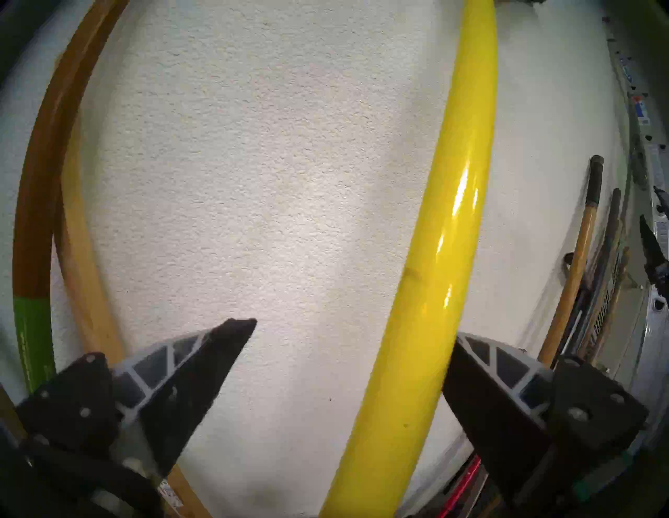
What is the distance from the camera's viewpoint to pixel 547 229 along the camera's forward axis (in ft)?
1.64

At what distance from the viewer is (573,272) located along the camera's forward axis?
52.2cm

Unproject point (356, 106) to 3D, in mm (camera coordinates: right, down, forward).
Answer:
(26, -160, 259)

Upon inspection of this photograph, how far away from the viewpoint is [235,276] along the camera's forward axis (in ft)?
0.81

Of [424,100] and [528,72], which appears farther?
[528,72]

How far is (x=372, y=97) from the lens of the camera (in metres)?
0.26

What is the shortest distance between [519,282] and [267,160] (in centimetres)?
53.1

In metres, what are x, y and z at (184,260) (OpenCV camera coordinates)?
(-0.136, 0.003, 0.223)

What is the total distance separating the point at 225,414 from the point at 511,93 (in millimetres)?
627

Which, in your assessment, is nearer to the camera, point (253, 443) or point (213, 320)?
point (213, 320)

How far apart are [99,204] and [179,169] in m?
0.07

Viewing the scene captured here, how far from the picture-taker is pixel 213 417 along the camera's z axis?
0.876 feet

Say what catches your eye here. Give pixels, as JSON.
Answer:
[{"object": "yellow pole", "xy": [444, 231]}]

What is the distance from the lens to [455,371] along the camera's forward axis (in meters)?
0.08

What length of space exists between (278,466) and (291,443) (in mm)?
49

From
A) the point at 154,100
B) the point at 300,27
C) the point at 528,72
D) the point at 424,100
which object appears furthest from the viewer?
the point at 528,72

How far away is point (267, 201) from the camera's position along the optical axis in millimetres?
243

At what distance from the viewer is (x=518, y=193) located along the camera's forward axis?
1.373 ft
